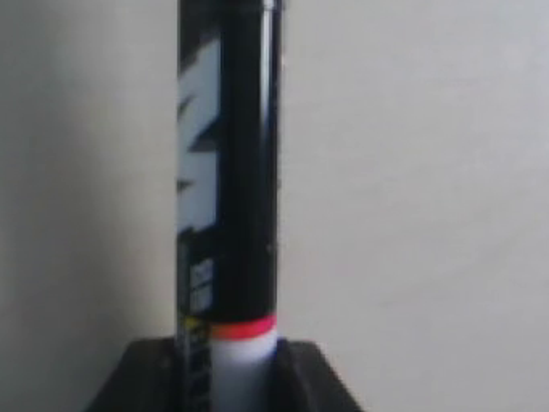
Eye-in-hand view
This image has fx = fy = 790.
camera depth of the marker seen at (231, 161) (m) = 0.093
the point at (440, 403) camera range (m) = 0.146
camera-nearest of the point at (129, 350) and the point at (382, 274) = point at (129, 350)
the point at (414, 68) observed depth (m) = 0.134
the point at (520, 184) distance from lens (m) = 0.145
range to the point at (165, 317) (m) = 0.124
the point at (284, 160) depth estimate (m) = 0.129
